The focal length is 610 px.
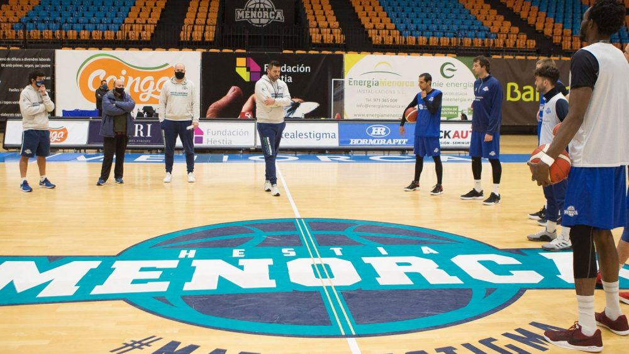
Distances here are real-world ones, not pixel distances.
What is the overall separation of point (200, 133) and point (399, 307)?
12.7 m

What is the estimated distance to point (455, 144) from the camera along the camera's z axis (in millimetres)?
17266

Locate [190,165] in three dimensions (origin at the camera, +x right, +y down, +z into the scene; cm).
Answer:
(-223, -21, 1098)

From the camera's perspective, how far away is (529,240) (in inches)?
257

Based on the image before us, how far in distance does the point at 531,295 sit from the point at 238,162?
33.7 feet

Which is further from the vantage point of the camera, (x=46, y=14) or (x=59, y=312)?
(x=46, y=14)

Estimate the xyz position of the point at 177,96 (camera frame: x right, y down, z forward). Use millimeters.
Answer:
(-2404, -1408, 10695)

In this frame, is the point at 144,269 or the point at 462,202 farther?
the point at 462,202

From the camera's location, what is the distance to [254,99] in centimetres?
2108

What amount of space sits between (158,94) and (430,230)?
51.2ft

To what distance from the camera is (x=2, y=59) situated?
20594 mm

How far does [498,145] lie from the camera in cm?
882

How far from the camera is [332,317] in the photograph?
4043mm

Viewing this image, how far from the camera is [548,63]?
21.2ft

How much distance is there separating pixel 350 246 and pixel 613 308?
105 inches

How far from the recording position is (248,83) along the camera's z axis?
21.0 m

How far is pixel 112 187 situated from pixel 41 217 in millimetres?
2693

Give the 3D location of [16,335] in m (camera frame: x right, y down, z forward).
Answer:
(-1.80, 0.96, 3.69)

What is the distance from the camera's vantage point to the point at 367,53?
21.8 m

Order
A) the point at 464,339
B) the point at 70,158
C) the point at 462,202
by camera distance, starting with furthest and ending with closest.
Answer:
the point at 70,158
the point at 462,202
the point at 464,339

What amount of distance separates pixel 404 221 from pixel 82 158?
32.3 feet

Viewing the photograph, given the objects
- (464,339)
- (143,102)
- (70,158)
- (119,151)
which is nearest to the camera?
(464,339)

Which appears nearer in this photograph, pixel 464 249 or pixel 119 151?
pixel 464 249
